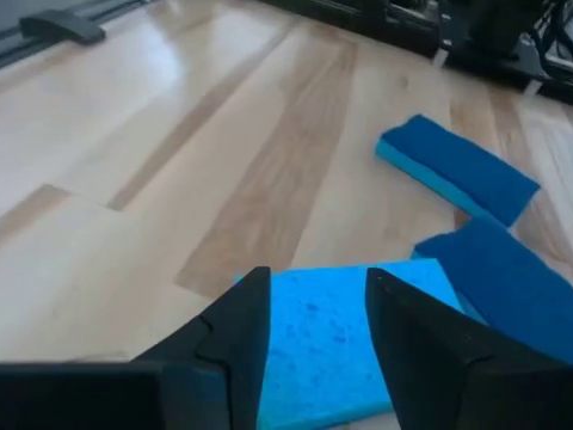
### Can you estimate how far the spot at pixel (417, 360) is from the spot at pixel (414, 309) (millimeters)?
10 mm

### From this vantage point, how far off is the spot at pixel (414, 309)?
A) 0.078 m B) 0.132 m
A) 0.078 m

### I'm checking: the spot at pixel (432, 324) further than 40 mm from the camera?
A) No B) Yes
B) Yes

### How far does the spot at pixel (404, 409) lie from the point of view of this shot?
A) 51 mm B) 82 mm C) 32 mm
B) 82 mm

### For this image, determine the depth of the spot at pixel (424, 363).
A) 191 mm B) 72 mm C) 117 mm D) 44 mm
B) 72 mm

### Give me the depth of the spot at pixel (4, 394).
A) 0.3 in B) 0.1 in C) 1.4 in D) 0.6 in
C) 1.4 in

